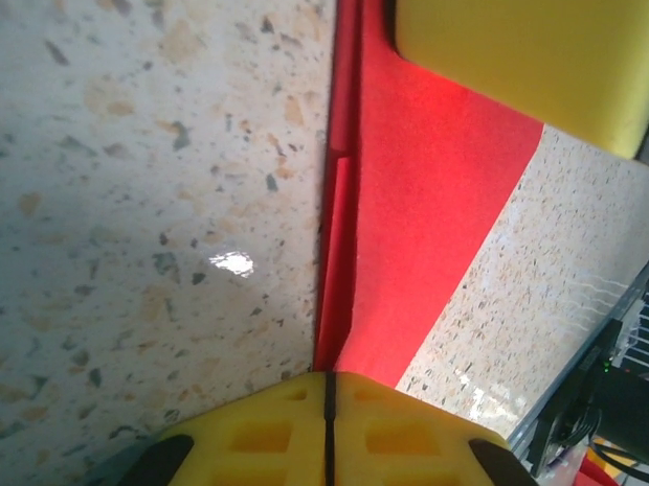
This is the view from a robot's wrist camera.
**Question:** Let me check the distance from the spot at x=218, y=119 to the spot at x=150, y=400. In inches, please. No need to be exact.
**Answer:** 2 in.

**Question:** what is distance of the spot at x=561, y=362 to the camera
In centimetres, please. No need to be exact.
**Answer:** 30 cm.

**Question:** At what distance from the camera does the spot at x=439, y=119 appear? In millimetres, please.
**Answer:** 92 mm.

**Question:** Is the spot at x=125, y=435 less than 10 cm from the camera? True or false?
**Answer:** True.

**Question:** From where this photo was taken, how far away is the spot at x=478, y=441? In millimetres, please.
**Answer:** 61 mm.

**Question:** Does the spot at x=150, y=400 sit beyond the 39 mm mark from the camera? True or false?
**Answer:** True.

